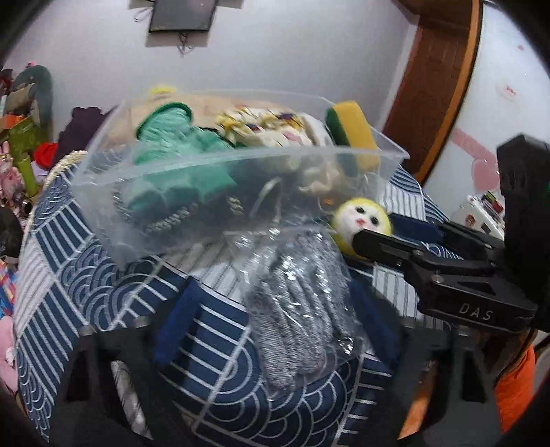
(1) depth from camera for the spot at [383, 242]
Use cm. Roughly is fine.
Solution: ~12 cm
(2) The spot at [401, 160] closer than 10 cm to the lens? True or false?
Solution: False
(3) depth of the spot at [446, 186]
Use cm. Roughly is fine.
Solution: ~98 cm
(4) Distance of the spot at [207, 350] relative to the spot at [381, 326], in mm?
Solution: ~90 mm
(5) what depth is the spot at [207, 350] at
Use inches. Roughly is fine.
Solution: ~4 in
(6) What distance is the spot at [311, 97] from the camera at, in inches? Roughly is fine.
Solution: ~10 in
